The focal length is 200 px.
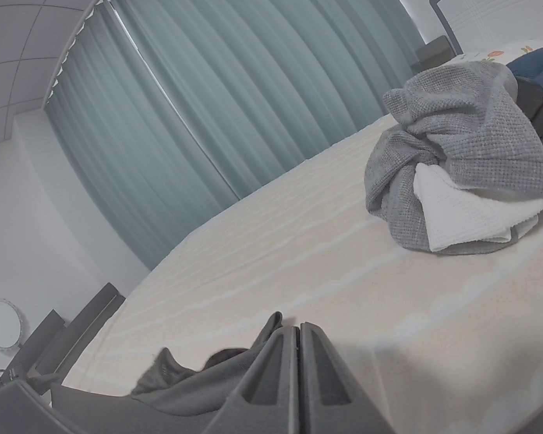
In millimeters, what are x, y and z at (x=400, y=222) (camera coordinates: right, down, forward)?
(123, 5, 170)

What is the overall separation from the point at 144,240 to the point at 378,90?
8.241 ft

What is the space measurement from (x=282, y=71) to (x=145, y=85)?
1.08 meters

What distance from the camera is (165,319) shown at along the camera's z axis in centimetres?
39.2

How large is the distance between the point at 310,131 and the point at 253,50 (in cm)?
67.1

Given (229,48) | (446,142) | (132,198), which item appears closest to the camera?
(446,142)

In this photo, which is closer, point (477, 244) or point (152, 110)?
point (477, 244)

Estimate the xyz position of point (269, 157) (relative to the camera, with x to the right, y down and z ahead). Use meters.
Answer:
(-0.020, -0.417, 1.397)

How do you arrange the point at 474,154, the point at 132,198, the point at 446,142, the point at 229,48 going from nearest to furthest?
the point at 474,154 → the point at 446,142 → the point at 229,48 → the point at 132,198

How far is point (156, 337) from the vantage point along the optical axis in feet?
1.12

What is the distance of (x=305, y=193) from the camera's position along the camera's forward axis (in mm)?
532

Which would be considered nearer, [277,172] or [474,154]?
[474,154]

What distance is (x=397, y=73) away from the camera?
3.323 ft

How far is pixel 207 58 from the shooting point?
1.17m

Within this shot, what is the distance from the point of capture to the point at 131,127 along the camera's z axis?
4.796 feet

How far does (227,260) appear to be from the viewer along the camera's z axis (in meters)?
0.46

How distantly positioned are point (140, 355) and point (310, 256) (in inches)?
15.38

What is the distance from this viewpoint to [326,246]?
25.8cm

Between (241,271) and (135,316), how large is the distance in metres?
0.47

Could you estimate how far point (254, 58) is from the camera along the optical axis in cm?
112.7

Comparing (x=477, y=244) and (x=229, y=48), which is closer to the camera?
(x=477, y=244)

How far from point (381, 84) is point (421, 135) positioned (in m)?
1.31

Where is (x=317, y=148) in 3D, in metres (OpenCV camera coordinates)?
(0.306, -0.465, 1.308)
